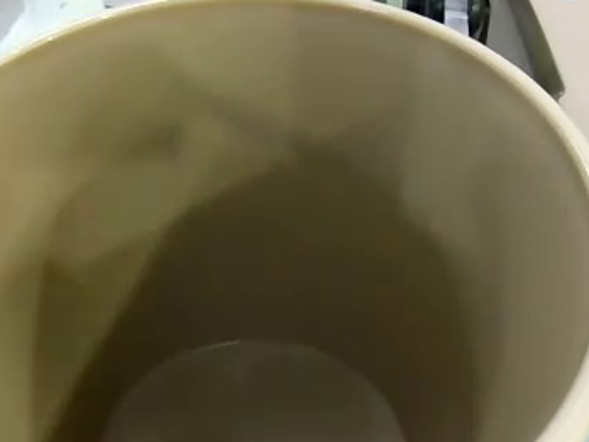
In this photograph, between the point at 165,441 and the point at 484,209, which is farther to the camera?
the point at 165,441

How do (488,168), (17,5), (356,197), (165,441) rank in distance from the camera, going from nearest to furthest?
(488,168) → (356,197) → (165,441) → (17,5)

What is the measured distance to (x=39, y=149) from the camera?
0.355 feet

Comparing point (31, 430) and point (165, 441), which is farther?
point (165, 441)

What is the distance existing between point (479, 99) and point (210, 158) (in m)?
0.06

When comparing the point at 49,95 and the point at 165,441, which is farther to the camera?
the point at 165,441

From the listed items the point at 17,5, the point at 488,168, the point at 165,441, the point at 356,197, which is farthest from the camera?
the point at 17,5

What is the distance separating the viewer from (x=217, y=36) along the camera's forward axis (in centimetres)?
11.3

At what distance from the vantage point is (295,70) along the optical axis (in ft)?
0.38

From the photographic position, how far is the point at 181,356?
0.15 m

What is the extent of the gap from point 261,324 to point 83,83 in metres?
0.07

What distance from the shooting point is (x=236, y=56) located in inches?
4.53

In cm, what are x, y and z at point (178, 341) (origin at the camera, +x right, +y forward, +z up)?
(-2.9, 14.8, -3.0)

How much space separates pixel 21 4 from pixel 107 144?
10.713 feet

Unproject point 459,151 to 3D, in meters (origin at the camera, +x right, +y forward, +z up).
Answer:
(0.029, 0.103, 0.012)

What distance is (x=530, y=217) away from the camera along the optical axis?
89 mm

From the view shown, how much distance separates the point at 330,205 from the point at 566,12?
0.72 metres

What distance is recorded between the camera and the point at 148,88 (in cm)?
11.5

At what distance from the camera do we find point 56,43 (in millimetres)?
103

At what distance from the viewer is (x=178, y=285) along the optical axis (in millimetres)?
139

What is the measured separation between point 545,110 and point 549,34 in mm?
661

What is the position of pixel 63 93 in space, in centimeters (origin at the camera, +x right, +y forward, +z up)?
(-4.2, 10.8, 2.5)
